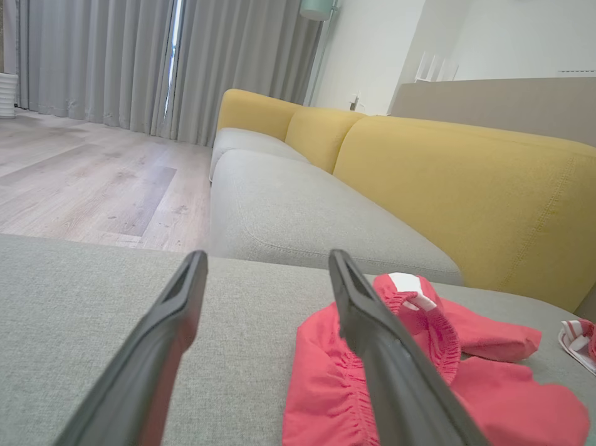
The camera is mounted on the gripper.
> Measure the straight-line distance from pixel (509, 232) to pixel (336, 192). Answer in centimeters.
Just about 47.5 centimeters.
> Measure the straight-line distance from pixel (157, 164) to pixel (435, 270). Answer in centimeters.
Just about 202.8 centimeters.
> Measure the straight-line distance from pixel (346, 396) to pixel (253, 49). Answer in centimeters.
Just about 361.9 centimeters.
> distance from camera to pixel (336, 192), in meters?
1.029 meters.
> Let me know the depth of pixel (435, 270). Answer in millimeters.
The camera is 715 millimeters from pixel (435, 270).
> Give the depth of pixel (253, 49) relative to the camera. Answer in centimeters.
Somewhere near 321.6 centimeters.
